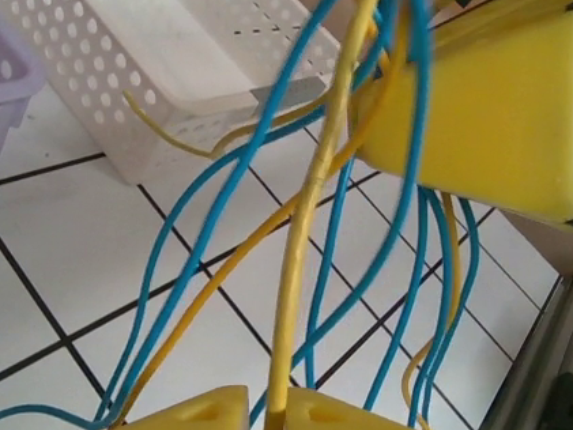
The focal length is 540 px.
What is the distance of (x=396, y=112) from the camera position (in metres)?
0.096

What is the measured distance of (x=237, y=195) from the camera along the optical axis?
0.395 m

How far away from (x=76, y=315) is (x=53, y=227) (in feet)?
0.179

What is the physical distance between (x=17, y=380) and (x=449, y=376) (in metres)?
0.296

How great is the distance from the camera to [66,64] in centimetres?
33.6

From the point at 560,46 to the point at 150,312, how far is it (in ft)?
0.839

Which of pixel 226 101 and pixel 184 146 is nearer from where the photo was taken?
pixel 226 101

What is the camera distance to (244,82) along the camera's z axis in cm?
49.1

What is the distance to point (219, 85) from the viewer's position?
0.468 meters

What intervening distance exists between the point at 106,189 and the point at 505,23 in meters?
0.282

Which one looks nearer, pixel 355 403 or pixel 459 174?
pixel 459 174

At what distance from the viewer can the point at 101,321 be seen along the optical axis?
277 mm

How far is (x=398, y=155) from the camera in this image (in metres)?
0.098

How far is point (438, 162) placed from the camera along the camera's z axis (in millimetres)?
96

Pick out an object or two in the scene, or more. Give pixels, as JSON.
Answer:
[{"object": "yellow cable", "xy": [291, 268]}]

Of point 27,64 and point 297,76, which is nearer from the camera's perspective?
point 27,64

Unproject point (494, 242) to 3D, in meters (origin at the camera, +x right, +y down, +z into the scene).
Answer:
(0.213, 0.029, 0.564)

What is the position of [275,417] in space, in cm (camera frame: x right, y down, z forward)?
(-0.2, 3.0, 8.0)
